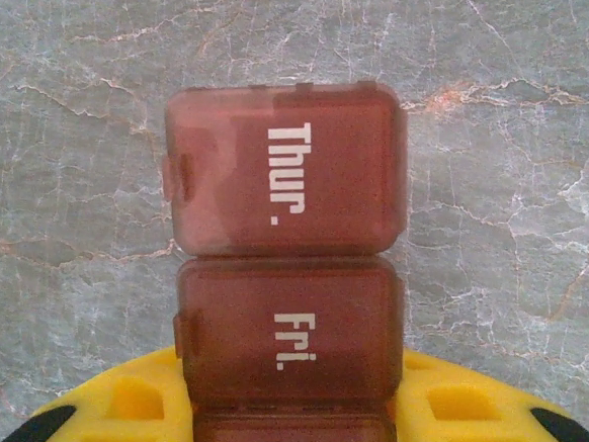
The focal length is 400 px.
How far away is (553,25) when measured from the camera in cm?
15.7

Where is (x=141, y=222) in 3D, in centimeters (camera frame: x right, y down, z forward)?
(-8.5, 0.0, 21.9)

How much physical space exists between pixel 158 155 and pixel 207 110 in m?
0.163

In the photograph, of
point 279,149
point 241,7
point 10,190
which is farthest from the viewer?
point 10,190

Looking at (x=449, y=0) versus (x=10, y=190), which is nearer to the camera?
(x=449, y=0)

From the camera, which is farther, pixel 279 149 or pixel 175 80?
pixel 175 80

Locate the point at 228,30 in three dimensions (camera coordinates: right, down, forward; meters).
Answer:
(-0.034, -0.097, 0.201)

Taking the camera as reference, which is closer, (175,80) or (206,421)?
(206,421)

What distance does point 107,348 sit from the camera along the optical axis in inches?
8.98

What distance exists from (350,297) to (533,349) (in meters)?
0.137

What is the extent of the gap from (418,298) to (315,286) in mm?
122

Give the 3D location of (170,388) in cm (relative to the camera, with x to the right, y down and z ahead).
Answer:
(-2.2, 3.0, 7.0)

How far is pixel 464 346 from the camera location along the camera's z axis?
0.560ft

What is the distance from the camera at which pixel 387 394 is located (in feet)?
0.231

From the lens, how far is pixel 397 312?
0.069 metres

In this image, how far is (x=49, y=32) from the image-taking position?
0.236m

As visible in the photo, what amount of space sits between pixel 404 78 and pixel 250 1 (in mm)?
88

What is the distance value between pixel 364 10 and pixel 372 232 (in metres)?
0.152

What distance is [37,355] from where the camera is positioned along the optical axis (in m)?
0.244

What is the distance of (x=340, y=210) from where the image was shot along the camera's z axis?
0.213ft

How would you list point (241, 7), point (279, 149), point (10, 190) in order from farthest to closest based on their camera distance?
point (10, 190)
point (241, 7)
point (279, 149)

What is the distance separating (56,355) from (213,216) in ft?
0.756

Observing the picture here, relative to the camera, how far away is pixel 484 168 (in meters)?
0.166
